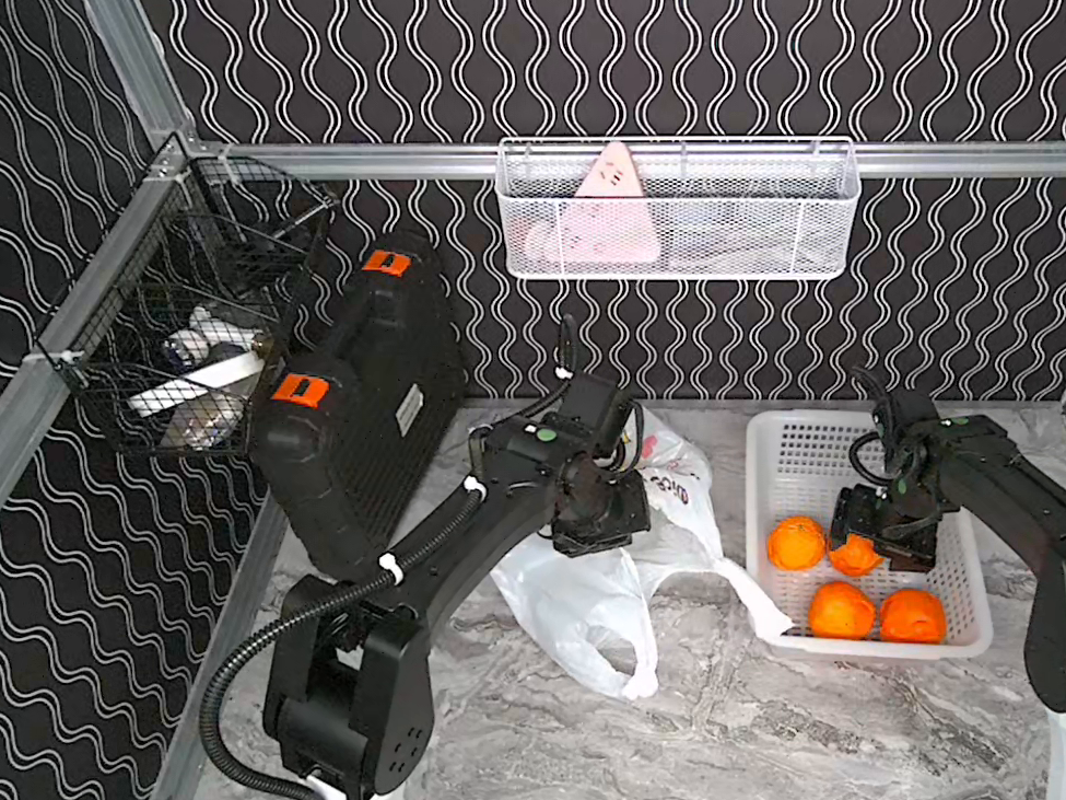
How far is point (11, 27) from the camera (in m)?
0.705
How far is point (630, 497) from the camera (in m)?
0.817
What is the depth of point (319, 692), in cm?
52.2
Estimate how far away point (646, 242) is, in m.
0.899
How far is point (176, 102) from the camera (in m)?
0.899
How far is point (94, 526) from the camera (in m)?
0.806
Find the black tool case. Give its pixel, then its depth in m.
(348, 439), 0.898 m
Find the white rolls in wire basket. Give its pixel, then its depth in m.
(214, 362), 0.764 m
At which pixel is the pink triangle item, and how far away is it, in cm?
(609, 220), 88.0 cm
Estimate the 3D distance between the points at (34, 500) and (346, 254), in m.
0.498
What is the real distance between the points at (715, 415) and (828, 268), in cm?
33.8
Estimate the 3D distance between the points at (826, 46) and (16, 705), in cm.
101.2
